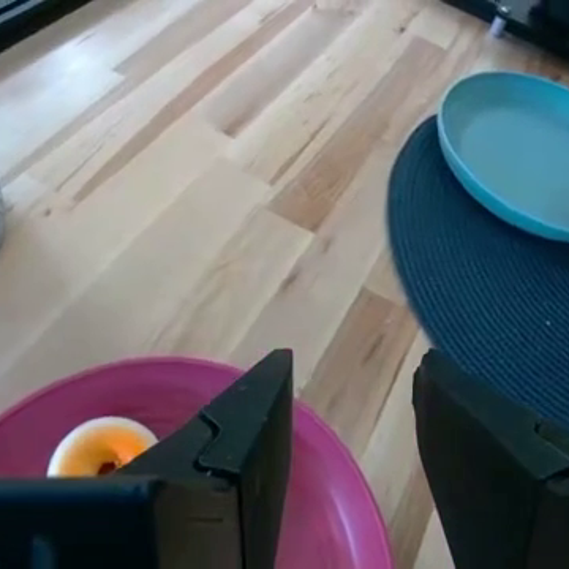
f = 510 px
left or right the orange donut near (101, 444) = left
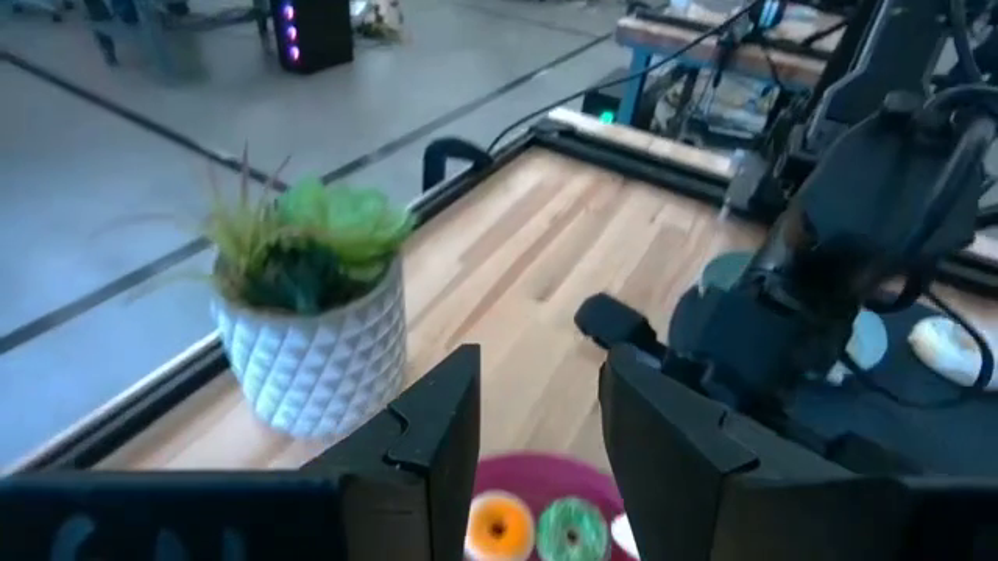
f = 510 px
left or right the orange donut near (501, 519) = left
